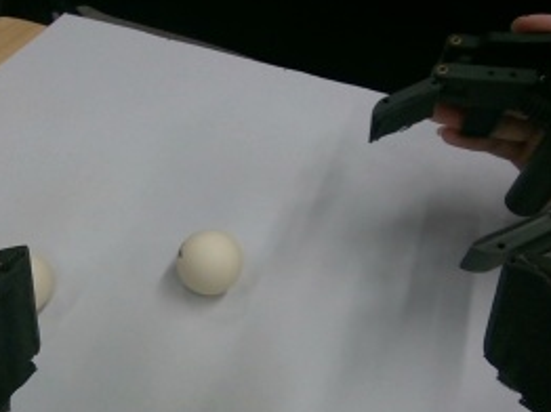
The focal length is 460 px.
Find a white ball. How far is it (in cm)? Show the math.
Location: (211, 253)
Endpoints: (177, 263), (242, 263)
Size in pixels = 242 − 177 = 65 px
Physical size ≈ 3.9 cm
Depth = focal length × physical size ÷ size in pixels = 460 × 3.9 ÷ 65 = 27.6 cm
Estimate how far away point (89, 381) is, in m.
0.254
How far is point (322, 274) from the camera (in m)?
0.304
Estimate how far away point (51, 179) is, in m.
0.346
